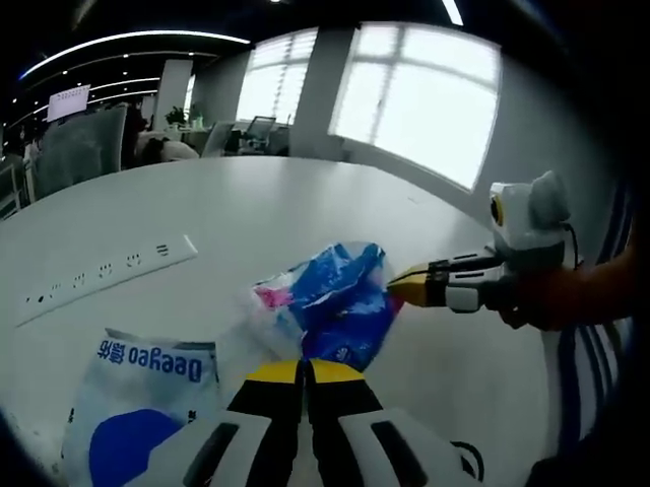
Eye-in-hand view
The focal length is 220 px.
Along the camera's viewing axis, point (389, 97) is 1.77 m out.
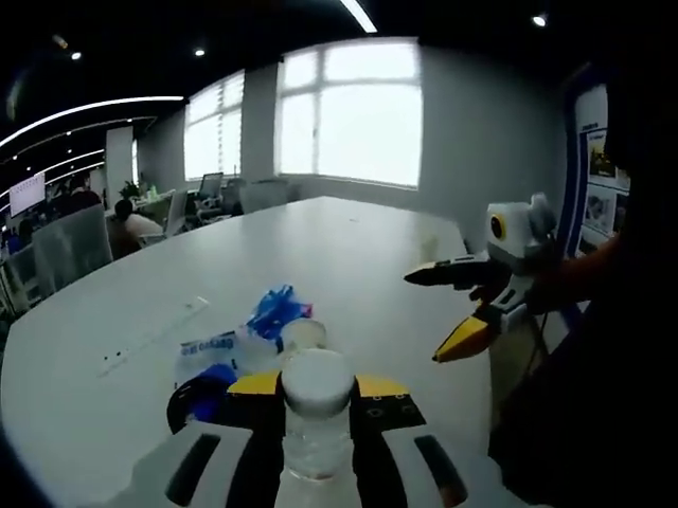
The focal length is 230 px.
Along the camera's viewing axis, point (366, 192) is 2.29 m out.
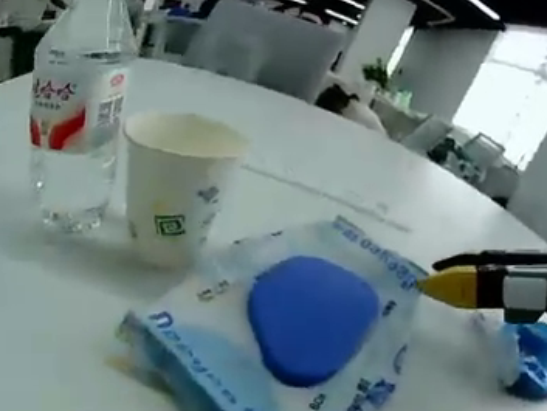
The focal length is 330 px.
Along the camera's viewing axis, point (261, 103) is 0.57 m out.
